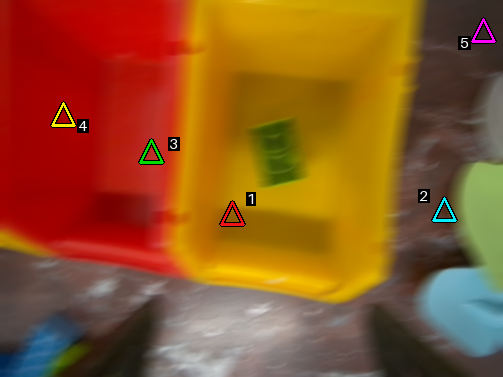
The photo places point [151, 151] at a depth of 20.3 centimetres.
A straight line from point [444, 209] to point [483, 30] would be 14.1 centimetres long.
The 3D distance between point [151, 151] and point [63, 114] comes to 6.8 centimetres.
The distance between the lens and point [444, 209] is 18.0 centimetres.
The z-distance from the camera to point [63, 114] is 17.5 centimetres.
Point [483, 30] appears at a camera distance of 16.9 centimetres.
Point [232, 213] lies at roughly 19.5 centimetres from the camera.
